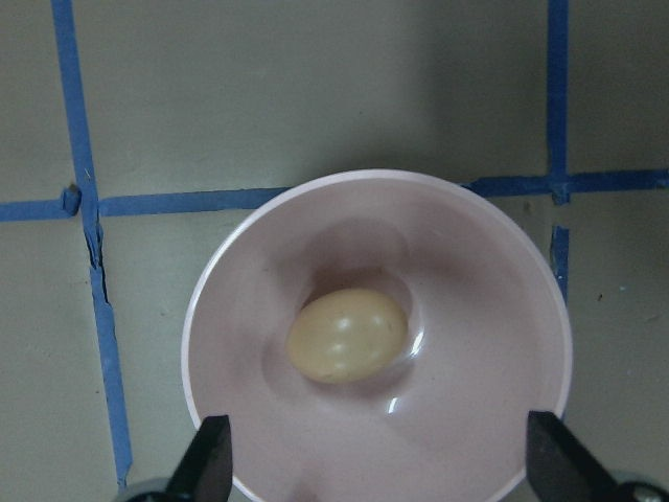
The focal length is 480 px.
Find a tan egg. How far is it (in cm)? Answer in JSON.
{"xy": [347, 335], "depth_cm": 21.7}
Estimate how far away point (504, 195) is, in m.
0.243
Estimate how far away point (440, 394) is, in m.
0.242
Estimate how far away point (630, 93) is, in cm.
23.5
